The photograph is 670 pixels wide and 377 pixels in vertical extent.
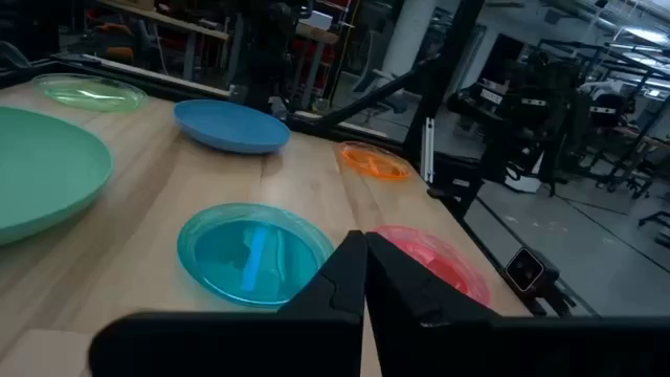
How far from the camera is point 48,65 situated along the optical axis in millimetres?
624

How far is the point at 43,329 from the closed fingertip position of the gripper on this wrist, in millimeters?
245

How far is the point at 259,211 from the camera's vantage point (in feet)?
1.386

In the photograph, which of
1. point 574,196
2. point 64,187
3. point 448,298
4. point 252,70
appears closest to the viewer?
point 448,298

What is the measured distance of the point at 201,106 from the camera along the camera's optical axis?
25.48 inches

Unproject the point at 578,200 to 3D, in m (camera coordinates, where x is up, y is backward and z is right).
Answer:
(-0.110, -4.398, 3.152)

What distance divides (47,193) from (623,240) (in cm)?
485.2

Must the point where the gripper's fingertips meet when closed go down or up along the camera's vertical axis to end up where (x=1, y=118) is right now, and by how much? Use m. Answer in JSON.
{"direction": "up", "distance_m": 0.101}

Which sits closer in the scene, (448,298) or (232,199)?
(448,298)

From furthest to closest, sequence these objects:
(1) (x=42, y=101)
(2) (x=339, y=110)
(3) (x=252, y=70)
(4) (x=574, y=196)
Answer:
(4) (x=574, y=196)
(2) (x=339, y=110)
(3) (x=252, y=70)
(1) (x=42, y=101)

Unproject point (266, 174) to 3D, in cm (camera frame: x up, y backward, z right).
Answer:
(2.8, -53.3, -11.2)

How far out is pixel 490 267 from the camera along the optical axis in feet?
1.607

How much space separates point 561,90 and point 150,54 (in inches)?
129.43

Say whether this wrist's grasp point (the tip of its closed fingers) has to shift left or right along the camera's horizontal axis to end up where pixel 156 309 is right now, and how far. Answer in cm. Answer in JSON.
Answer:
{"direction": "left", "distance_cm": 15.1}

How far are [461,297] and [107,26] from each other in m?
3.725

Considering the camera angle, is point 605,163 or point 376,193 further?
point 605,163

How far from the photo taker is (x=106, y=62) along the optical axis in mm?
749

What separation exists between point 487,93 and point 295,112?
48.2cm

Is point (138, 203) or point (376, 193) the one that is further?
point (376, 193)

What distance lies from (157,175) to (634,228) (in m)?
5.321

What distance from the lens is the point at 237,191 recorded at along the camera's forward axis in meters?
0.459

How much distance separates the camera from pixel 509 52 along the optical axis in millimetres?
4614

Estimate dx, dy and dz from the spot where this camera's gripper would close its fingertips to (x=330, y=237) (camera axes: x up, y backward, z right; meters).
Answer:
(-0.038, -0.324, -0.020)

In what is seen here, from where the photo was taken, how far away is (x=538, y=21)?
4475mm

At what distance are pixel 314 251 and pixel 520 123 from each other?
0.617 metres

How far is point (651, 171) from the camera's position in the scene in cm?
449.8

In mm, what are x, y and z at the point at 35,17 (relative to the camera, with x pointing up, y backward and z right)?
(1285, -2471, -2225)
